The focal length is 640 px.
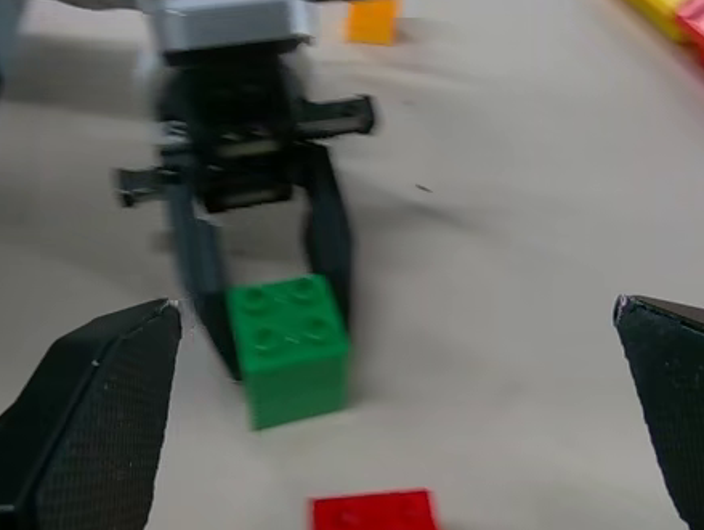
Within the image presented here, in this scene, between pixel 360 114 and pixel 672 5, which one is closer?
pixel 360 114

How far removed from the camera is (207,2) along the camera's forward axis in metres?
0.172

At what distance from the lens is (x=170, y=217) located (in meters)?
0.220

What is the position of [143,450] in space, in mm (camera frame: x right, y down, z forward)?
(-27, 24, 83)

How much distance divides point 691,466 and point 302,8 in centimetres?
15.1

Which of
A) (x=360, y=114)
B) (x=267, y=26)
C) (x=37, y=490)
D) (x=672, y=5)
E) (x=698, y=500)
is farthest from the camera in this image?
(x=672, y=5)

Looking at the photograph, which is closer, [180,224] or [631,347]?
[631,347]

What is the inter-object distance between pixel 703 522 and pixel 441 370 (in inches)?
5.86

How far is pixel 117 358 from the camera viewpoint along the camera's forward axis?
7.6cm

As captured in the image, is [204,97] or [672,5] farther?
[672,5]

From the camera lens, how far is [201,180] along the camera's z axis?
0.225 metres

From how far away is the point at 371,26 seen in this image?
1.263 ft

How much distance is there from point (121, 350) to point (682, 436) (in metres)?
0.073

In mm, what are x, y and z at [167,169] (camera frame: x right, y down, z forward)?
(-66, -34, 227)

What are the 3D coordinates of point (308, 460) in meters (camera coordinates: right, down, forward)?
(-0.013, 0.061, 0.200)

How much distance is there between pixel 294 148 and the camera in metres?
0.233

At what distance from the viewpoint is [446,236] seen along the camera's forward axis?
27.3 centimetres

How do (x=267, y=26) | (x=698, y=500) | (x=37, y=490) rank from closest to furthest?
(x=37, y=490) → (x=698, y=500) → (x=267, y=26)

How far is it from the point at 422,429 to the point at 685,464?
0.435 feet

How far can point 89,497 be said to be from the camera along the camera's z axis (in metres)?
0.067

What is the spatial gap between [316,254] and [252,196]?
3.6 cm

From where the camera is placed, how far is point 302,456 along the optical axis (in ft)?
0.658
